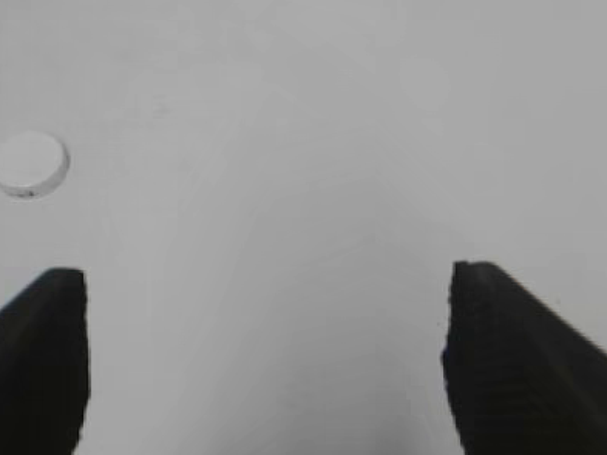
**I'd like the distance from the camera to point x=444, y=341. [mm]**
369 millimeters

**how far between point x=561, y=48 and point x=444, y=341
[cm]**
21.9 centimeters

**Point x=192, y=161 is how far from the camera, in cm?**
41.6 centimeters

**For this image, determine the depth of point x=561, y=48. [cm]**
47.5 centimeters

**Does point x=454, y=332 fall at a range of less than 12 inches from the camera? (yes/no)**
yes

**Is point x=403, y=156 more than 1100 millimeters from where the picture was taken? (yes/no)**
no

